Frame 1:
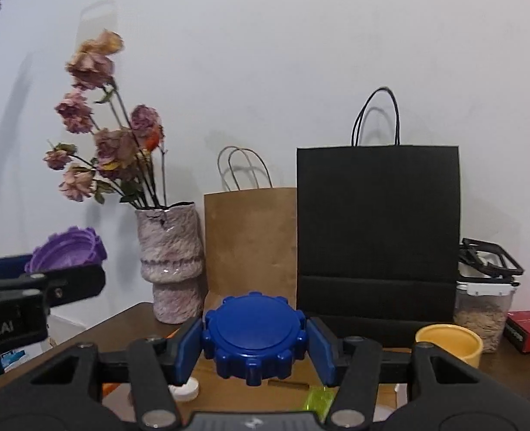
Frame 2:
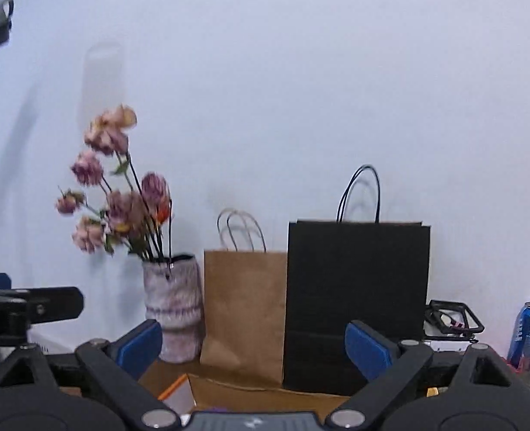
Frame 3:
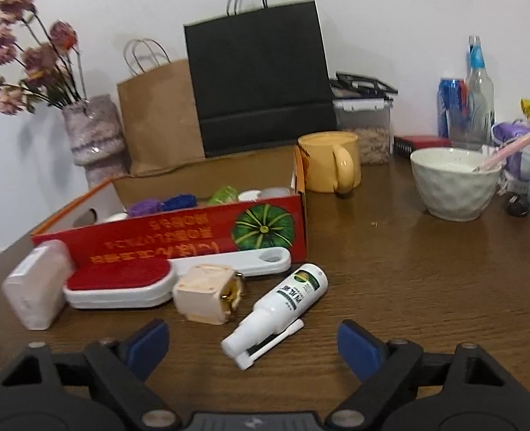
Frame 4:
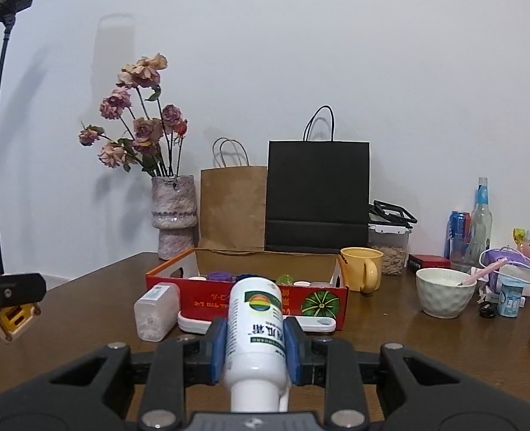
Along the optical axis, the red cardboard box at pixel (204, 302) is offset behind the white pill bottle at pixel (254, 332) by 36.9cm.
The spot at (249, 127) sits 92.1cm from the camera.
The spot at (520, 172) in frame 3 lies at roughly 37.4cm from the camera.
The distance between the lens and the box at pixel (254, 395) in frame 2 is 46.9cm.
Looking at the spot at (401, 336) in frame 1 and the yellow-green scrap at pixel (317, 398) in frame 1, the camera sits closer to the yellow-green scrap at pixel (317, 398) in frame 1.
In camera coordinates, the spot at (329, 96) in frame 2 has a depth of 64.1cm.
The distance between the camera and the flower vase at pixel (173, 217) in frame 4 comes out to 87.0cm.
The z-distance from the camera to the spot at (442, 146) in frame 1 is 40.8cm.
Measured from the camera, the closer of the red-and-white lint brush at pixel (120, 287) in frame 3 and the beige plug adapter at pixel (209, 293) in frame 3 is the beige plug adapter.
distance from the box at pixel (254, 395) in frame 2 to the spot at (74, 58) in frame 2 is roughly 118.2cm
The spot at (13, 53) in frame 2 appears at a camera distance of 110.2cm.
